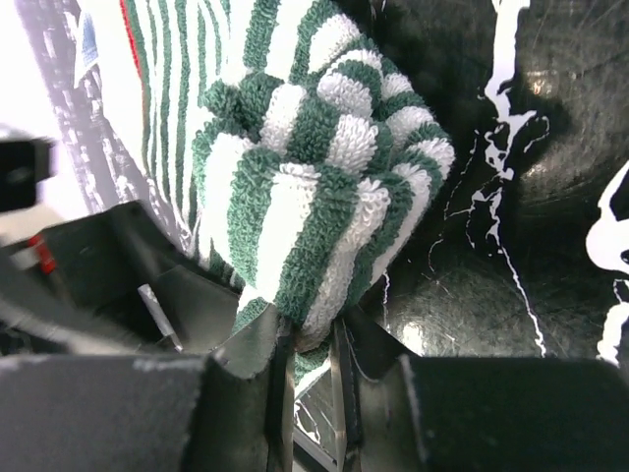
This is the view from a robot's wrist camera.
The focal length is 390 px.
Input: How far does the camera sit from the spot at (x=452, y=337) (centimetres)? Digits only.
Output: 14
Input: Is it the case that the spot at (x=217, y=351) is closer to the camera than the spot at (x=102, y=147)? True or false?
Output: True
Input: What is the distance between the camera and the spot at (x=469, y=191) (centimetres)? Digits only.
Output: 12
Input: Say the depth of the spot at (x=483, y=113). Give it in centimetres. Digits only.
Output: 11
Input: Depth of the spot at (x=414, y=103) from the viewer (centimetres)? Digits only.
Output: 10
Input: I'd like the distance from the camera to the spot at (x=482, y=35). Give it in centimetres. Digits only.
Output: 10
